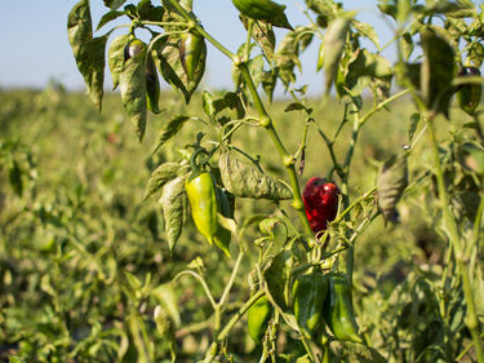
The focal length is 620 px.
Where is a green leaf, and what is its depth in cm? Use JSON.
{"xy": [134, 92], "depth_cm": 63.7}
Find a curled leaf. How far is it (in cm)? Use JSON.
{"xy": [249, 180], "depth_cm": 63.7}
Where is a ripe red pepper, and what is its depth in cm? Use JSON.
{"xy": [320, 202], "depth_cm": 79.3}
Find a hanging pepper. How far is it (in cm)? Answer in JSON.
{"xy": [207, 206], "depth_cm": 62.7}
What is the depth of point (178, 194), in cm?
66.8
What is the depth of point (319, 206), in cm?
79.6
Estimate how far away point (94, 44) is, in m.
0.66
